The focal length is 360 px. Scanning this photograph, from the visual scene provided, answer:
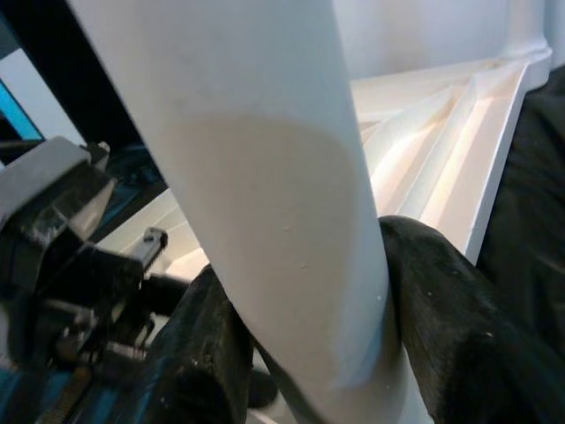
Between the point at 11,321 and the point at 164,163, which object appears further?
the point at 11,321

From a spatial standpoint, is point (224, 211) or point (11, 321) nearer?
point (224, 211)

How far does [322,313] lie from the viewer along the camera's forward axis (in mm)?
63

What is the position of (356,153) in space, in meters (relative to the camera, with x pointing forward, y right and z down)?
(0.061, 0.012, -0.009)

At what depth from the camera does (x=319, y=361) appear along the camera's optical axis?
0.067 m

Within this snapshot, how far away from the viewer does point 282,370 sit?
7.1cm

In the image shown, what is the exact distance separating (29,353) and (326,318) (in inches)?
4.70

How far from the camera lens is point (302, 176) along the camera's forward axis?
0.182 ft

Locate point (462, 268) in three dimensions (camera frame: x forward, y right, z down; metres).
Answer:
(0.064, 0.032, 0.011)

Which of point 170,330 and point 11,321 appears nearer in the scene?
point 170,330

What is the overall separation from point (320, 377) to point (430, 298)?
0.086ft

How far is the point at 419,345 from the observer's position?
6.2 centimetres

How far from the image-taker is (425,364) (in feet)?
0.201

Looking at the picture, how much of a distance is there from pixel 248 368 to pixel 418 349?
0.031m

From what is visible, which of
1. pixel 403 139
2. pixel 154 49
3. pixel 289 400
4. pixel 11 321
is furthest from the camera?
pixel 403 139

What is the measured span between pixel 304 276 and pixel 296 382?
0.026 metres

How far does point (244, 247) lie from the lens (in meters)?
0.059

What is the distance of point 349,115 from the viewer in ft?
0.198

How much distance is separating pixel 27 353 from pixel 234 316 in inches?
4.19

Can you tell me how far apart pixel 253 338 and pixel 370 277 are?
26mm

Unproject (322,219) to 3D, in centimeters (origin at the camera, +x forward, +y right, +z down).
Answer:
(5.8, 0.6, 0.2)

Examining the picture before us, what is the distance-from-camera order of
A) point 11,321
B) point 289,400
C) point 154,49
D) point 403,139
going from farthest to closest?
point 403,139 → point 11,321 → point 289,400 → point 154,49

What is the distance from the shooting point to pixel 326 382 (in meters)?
0.069
